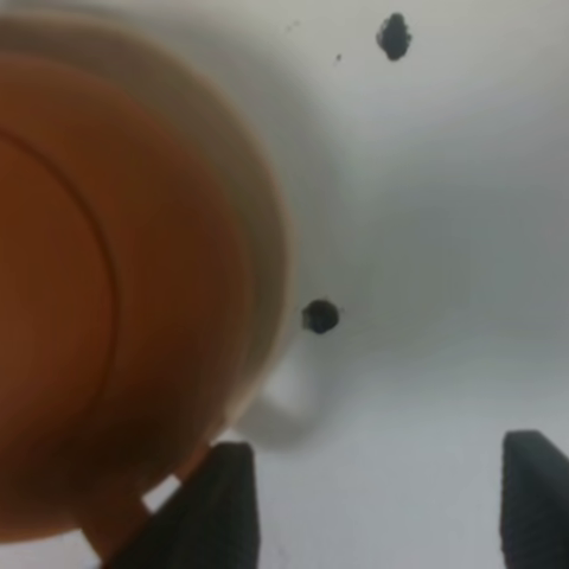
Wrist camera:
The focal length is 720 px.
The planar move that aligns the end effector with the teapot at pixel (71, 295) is 4.4 centimeters to the left and 3.0 centimeters up.
